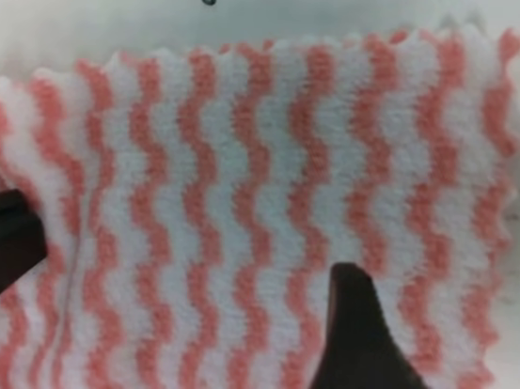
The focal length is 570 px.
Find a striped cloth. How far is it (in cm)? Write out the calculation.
Location: (200, 182)
Opposite edges: (36, 208), (502, 208)
Apparent span = 502 - 36 = 466 px
Physical span ~ 10.0 cm
Depth = focal length * physical span / apparent span = 570 * 10.0 / 466 = 12.2 cm
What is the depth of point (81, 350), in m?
0.131
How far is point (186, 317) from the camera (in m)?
0.128
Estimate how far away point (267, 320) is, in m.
0.122
